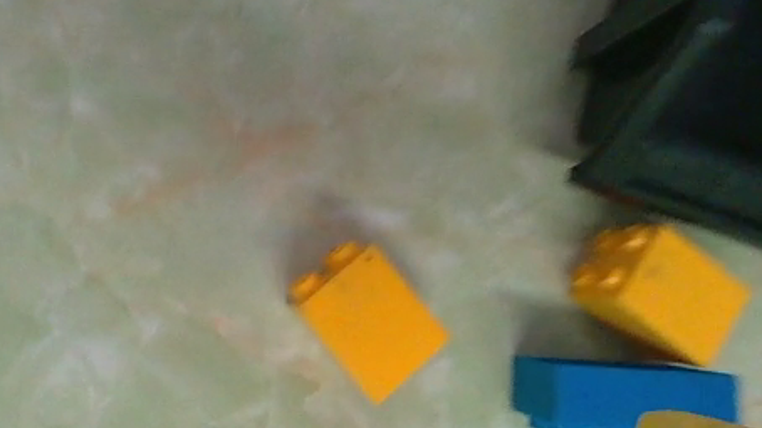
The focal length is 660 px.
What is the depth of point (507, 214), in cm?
24.6
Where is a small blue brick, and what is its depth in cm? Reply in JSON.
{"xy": [569, 398], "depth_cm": 20.8}
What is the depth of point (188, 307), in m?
0.227
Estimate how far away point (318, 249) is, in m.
0.235
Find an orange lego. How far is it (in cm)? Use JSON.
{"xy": [356, 304], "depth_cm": 20.6}
